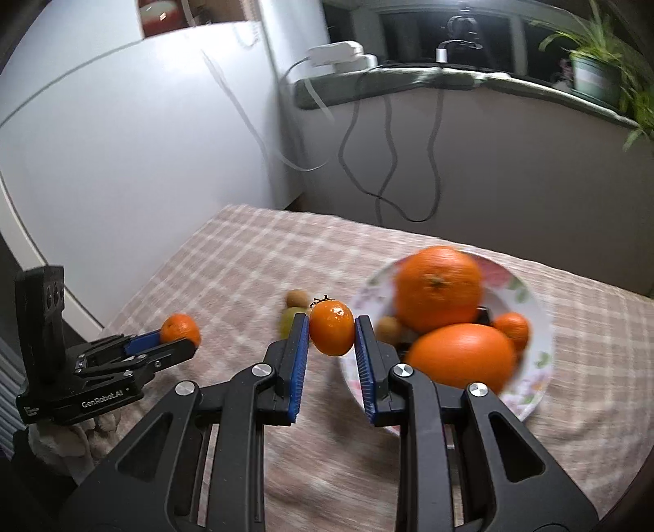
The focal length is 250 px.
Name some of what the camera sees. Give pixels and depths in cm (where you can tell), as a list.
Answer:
- floral plate [539,368]
- small orange tomato [331,332]: 11.4 cm
- kiwi [390,327]: 18.0 cm
- small orange fruit [511,329]: 14.4 cm

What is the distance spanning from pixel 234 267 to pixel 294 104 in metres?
0.45

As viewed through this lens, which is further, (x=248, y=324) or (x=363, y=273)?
(x=363, y=273)

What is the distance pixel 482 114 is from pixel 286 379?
52.3 centimetres

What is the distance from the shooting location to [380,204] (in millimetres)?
605

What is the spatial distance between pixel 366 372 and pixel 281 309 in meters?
0.19

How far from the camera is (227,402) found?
0.06 m

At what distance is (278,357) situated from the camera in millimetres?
89

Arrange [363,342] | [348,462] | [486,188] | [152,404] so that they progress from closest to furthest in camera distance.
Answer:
1. [363,342]
2. [348,462]
3. [152,404]
4. [486,188]

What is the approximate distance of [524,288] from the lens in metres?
0.18

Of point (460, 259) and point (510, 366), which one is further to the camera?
point (460, 259)

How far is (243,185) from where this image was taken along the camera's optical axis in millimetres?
540

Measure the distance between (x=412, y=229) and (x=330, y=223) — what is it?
0.34m

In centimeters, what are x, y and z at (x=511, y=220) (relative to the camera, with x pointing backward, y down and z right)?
(-46.4, -8.7, 42.2)

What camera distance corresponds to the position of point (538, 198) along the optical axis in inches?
15.39

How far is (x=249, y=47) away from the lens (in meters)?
0.41

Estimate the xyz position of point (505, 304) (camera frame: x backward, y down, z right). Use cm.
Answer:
(-18.6, 4.2, 16.1)

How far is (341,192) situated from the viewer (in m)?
0.65
